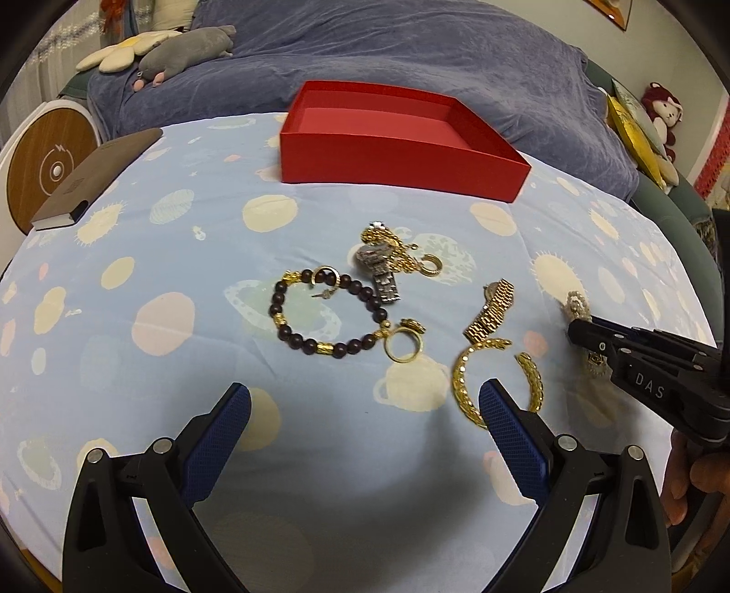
The image puts the gold watch located at column 490, row 315 at a depth of 16.8 centimetres.
Looking through the camera, point column 588, row 422 is about 13.7 centimetres away.
Weighing the patterned blue cloth located at column 137, row 256 against point column 294, row 115 for camera distance, the nearer is the patterned blue cloth located at column 137, row 256.
The range from the camera to point column 452, row 336 is 16.3 centimetres.
Point column 185, row 374 appears at a camera distance of 12.7 centimetres.
